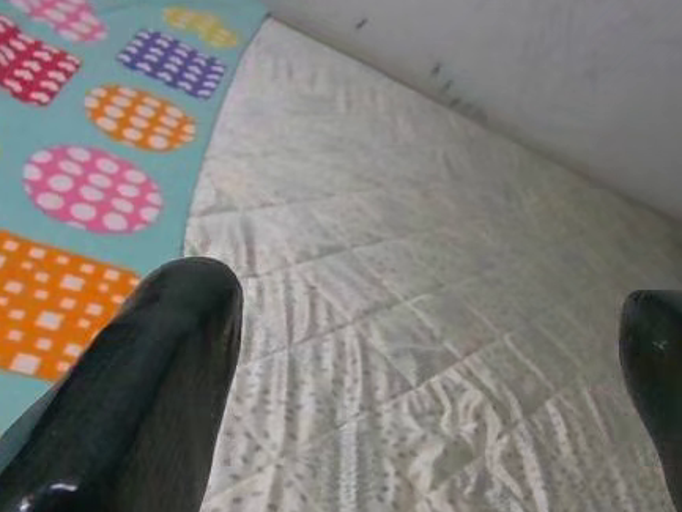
> How far does point column 380, row 128 lie from the point of view of this shot?
Approximately 111.8 cm
> Looking at this photo, what's the depth of point column 476, row 443?
Approximately 63.6 cm
> How do point column 200, row 133 and point column 7, row 372 compare, which is closer to the camera?
Point column 7, row 372
> Is it point column 470, row 120 or point column 386, row 508 that's farther from the camera?
Point column 470, row 120
> Tell me how far it is between point column 470, row 120 and point column 386, row 508.
Approximately 101.2 cm
> What's the depth of point column 391, row 369 in this frame?
Approximately 66.3 cm
> Measure how far point column 200, row 133 and point column 380, row 128 are from each other.
Approximately 38.0 cm
